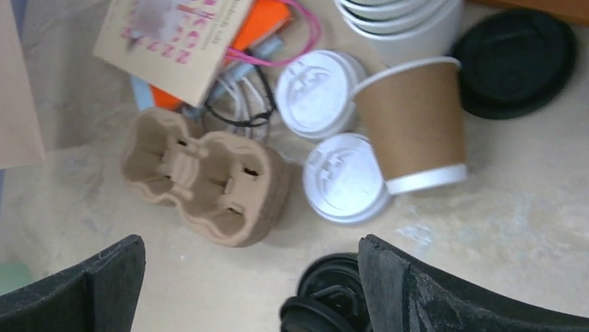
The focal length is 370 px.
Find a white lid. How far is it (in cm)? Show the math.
Location: (348, 195)
Endpoints: (326, 140), (358, 222)
Apparent size = √((358 - 326)² + (222 - 140)²) = 88 px
Real size ≈ 8.6 cm
Distance = focal length × real size / apparent size = 370 × 8.6 / 88 = 36.2 cm
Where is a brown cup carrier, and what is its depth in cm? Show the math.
Location: (217, 175)
Endpoints: (184, 221), (220, 132)
Apparent size = √((220 - 184)² + (221 - 132)²) = 96 px
Real size ≈ 9.8 cm
Distance = focal length × real size / apparent size = 370 × 9.8 / 96 = 37.8 cm
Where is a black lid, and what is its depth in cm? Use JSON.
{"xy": [514, 51], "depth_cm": 29.2}
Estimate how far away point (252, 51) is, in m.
0.434
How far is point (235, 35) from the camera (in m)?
0.427
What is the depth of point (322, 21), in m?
0.406
